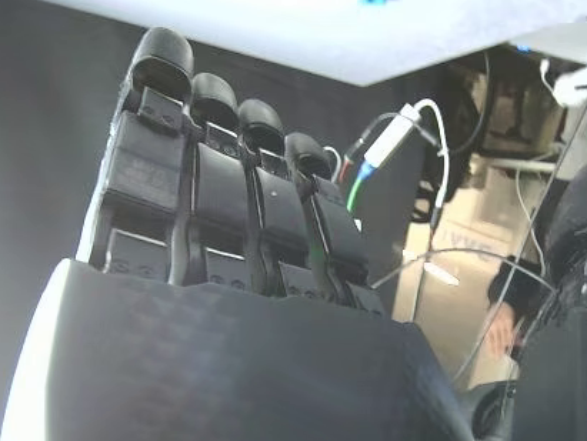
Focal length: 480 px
From the camera's viewpoint, the farther of the surface at x=364, y=17 and the surface at x=500, y=83 is the surface at x=500, y=83.
From the camera's viewpoint, the farther of the surface at x=19, y=42 and the surface at x=393, y=186 is the surface at x=393, y=186.
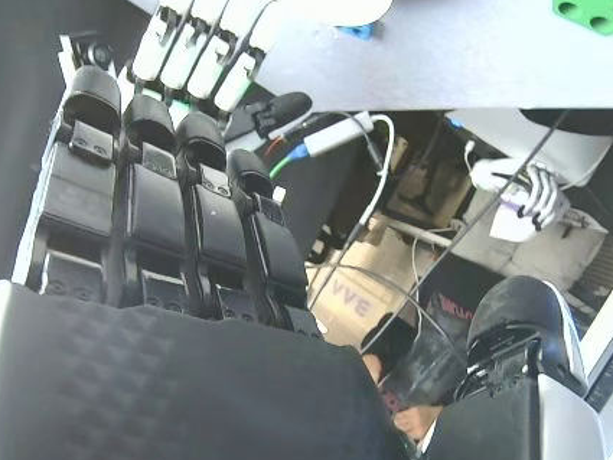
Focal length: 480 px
From the camera's viewpoint, the farther of the surface at x=488, y=36 and the surface at x=429, y=224 is the surface at x=429, y=224.
From the camera's viewpoint, the farther of the surface at x=524, y=124 and the surface at x=457, y=80 is the surface at x=524, y=124.
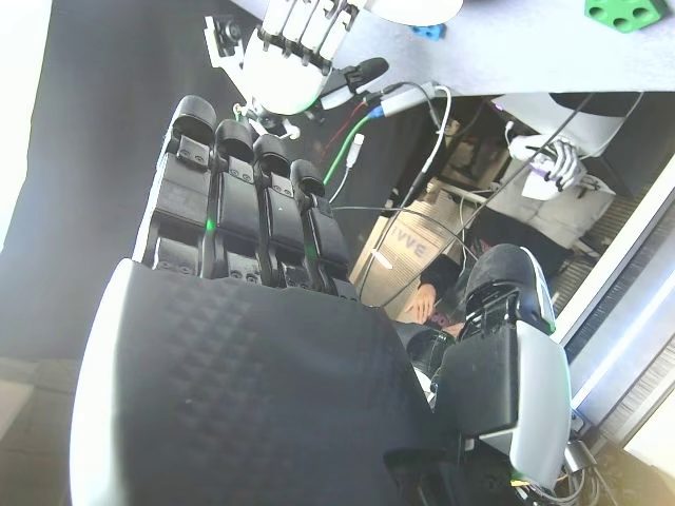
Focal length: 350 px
From the camera's viewpoint, the farther of the surface at x=130, y=167 and the surface at x=578, y=73 is the surface at x=130, y=167.
From the camera's viewpoint, the farther of the surface at x=632, y=432 and the surface at x=590, y=319 is the surface at x=590, y=319.
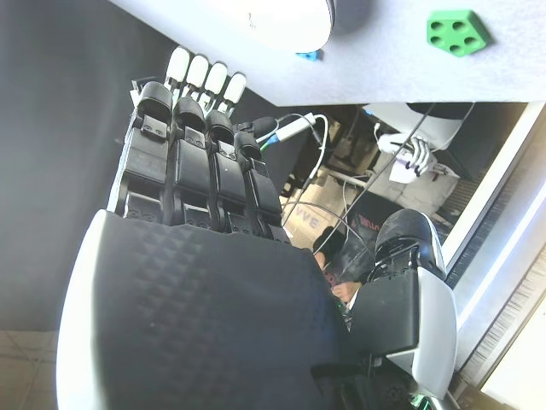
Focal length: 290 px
From the camera's viewpoint, the farther of the surface at x=356, y=27 and the surface at x=525, y=132 is the surface at x=525, y=132.
From the camera's viewpoint, the farther of the surface at x=74, y=159 and the surface at x=25, y=86 is the surface at x=74, y=159.
